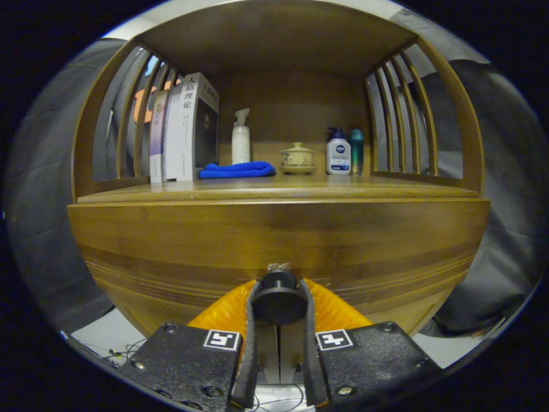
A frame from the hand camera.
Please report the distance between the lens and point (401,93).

The camera is separated from point (401,93) by 10.1 inches.

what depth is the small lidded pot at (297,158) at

Judging by eye, the small lidded pot at (297,158) is 15.4 inches from the camera.

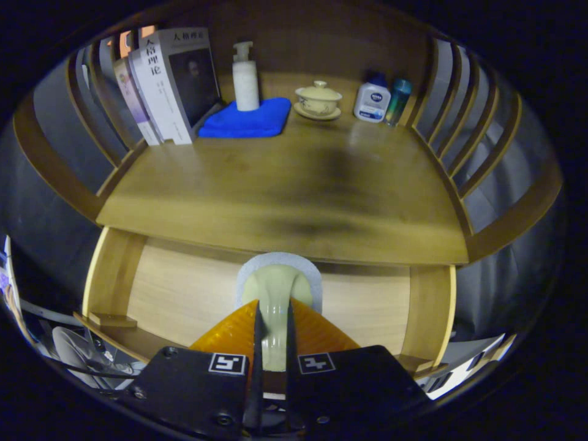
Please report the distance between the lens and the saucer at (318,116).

The camera is separated from the saucer at (318,116) by 11.9 inches.

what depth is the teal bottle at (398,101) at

Judging by eye, the teal bottle at (398,101) is 10.8 inches from the camera.

